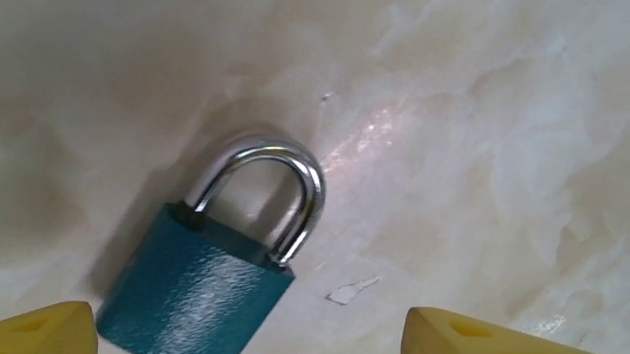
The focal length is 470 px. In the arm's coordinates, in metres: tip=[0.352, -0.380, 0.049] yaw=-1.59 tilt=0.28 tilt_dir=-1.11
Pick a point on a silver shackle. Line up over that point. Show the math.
Silver shackle: pixel (278, 181)
Spot straight below the gripper: (234, 288)
Error right in the picture ≈ 0.015 m
Error up in the picture ≈ 0.019 m
Picture right, in the arm's axes = (cos(yaw), sin(yaw)) = (cos(-1.59), sin(-1.59)) = (-0.019, -1.000)
Picture up, in the arm's axes = (-sin(yaw), cos(yaw)) = (1.000, -0.019)
Move = error right · picture right + error up · picture up = 0.015 · (-0.019, -1.000) + 0.019 · (1.000, -0.019) = (0.019, -0.015) m
Goal = tip + move = (0.352, -0.380) + (0.019, -0.015) = (0.371, -0.395) m
Length of the move = √(0.019² + (-0.015)²) = 0.024 m
Lined up to begin with (within 0.02 m)? 0.024 ≥ 0.02, so no
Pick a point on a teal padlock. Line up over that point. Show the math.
Teal padlock: pixel (193, 290)
Spot straight below the gripper: (234, 288)
Error right in the picture ≈ -0.010 m
Error up in the picture ≈ 0.001 m
Picture right, in the arm's axes = (cos(yaw), sin(yaw)) = (cos(-1.59), sin(-1.59)) = (-0.019, -1.000)
Picture up, in the arm's axes = (-sin(yaw), cos(yaw)) = (1.000, -0.019)
Move = error right · picture right + error up · picture up = -0.010 · (-0.019, -1.000) + 0.001 · (1.000, -0.019) = (0.001, 0.010) m
Goal = tip + move = (0.352, -0.380) + (0.001, 0.010) = (0.353, -0.370) m
Length of the move = √(0.001² + 0.010²) = 0.010 m
Lined up to begin with (within 0.02 m)? 0.010 < 0.02, so yes
